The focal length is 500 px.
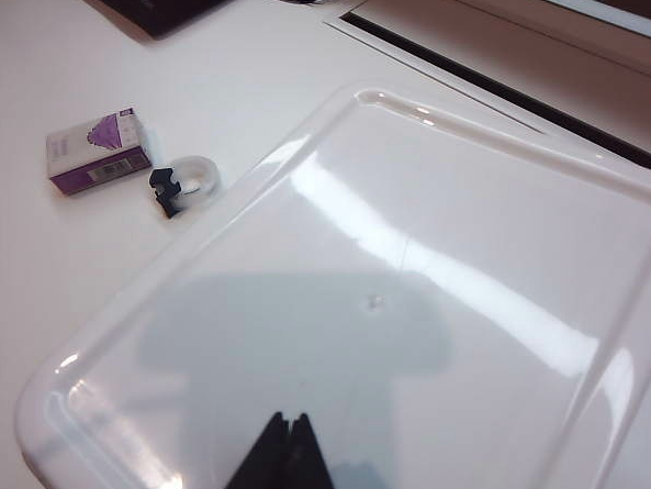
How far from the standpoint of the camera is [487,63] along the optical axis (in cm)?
43.5

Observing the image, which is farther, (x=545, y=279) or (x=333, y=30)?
(x=333, y=30)

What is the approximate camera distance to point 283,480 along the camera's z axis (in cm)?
8.6

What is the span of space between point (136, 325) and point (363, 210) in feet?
0.28

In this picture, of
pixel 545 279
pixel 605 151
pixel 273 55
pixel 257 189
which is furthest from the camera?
pixel 273 55

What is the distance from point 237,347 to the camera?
155mm

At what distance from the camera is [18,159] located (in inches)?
17.98

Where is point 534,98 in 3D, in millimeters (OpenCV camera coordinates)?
(169, -118, 400)

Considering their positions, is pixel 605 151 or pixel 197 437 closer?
pixel 197 437

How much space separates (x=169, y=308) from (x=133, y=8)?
50.1cm

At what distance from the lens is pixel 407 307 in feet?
0.51

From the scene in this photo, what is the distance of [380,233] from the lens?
172mm

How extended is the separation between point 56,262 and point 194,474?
0.30 meters

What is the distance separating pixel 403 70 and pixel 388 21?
0.275ft

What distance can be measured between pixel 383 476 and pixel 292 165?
0.368 ft

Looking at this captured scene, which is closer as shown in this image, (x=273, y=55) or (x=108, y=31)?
(x=273, y=55)

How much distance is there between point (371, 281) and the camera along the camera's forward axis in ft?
0.53

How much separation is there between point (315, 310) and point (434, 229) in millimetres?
50

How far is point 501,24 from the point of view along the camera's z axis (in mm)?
465

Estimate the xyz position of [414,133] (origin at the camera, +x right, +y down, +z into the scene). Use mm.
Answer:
(35, -44, 196)

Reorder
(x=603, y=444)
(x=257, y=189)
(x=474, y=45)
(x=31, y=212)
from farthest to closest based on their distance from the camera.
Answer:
(x=474, y=45), (x=31, y=212), (x=257, y=189), (x=603, y=444)

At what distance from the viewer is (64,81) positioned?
52.1cm

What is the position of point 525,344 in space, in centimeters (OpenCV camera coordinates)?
(5.8, 2.9, 14.5)
